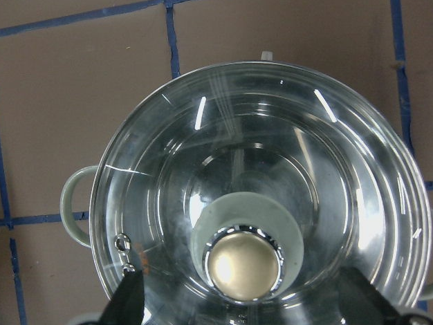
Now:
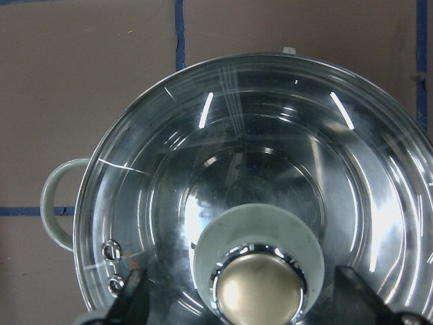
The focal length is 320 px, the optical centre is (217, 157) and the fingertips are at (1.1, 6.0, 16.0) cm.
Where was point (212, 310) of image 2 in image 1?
[211, 288]
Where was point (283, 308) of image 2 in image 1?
[265, 277]
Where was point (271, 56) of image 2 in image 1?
[253, 63]
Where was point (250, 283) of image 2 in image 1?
[235, 257]
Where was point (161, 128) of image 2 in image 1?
[160, 133]
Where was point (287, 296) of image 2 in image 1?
[267, 268]
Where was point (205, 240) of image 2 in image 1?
[199, 226]
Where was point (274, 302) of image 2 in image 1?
[257, 273]
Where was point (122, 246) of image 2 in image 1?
[132, 240]
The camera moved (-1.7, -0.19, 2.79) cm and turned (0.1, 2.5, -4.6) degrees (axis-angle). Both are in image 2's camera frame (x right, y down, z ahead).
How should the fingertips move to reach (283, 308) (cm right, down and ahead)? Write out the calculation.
Same point in image 1: (265, 277)
Lens distortion: small
Without the rotation = (265, 277) rotated by (-0.1, -2.5, 4.6) degrees = (241, 280)
Shift in x = 241 - 283 = -42 px
Pixels from centre = 241 - 217 = 24 px
Depth = (focal length * move right - pixels from centre * move ahead) / shift = (320 * (-1.7) - 24 * 2.79) / (-42) = (-544 - 66.96) / (-42) = -610.96 / (-42) = 14.5 cm
Right of the camera = (x - centre x) * depth / focal length = (283 - 217) * 14.5 / 320 = 3.0 cm
Down from the camera = (y - centre y) * depth / focal length = (308 - 157) * 14.5 / 320 = 6.8 cm
Offset = (right, down, depth) - fingertips = (3.0, 6.8, 14.5) - (1.1, 6.0, 16.0) = (1.9, 0.8, -1.5) cm
Between the fingers? yes
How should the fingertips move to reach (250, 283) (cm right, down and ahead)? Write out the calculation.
Same point in image 1: (235, 257)
Lens distortion: small
Without the rotation = (235, 257) rotated by (-0.1, -2.5, 4.6) degrees = (213, 258)
Shift in x = 213 - 250 = -37 px
Pixels from centre = 213 - 217 = -4 px
Depth = (focal length * move right - pixels from centre * move ahead) / shift = (320 * (-1.7) - (-4) * 2.79) / (-37) = (-544 - (-11.16)) / (-37) = -532.84 / (-37) = 14.4 cm
Right of the camera = (x - centre x) * depth / focal length = (250 - 217) * 14.4 / 320 = 1.5 cm
Down from the camera = (y - centre y) * depth / focal length = (283 - 157) * 14.4 / 320 = 5.7 cm
Offset = (right, down, depth) - fingertips = (1.5, 5.7, 14.4) - (1.1, 6.0, 16.0) = (0.4, -0.3, -1.6) cm
Between the fingers? yes
